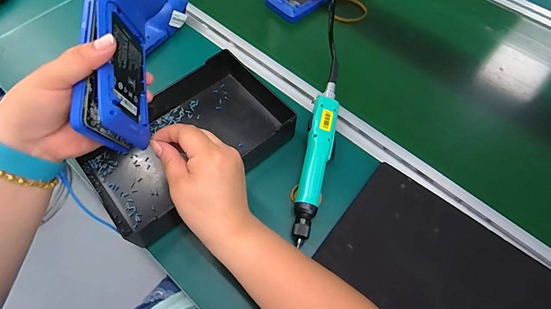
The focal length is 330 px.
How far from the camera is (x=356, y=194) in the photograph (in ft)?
1.418

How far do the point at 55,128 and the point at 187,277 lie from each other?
0.731 ft

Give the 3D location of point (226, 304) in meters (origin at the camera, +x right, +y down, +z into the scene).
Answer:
(-0.056, 0.173, 0.375)

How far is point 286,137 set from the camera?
0.467 m

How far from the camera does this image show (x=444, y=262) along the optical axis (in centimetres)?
39.2

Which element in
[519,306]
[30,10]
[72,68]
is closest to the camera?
[72,68]

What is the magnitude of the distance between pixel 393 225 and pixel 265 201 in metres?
0.163

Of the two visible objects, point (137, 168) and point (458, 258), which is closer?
point (458, 258)

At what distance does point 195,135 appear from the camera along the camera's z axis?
30.8 centimetres

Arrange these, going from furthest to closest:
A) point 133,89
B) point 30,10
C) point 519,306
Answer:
point 30,10 > point 519,306 > point 133,89

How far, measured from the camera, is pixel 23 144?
269 millimetres

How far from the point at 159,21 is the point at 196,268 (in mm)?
401

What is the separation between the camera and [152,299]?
21.09 inches

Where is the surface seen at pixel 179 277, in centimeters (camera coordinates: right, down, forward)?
(-11.6, 15.0, 39.5)

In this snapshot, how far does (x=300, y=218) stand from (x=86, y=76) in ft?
0.891

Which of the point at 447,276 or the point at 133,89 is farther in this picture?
the point at 447,276

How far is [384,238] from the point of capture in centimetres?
39.6

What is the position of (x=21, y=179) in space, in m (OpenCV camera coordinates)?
(-0.216, 0.021, 0.277)

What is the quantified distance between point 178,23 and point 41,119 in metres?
0.364

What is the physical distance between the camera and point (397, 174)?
442 mm

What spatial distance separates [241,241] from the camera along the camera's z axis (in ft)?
0.999

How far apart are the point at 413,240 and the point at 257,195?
20.2 centimetres

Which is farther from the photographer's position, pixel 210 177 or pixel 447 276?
pixel 447 276
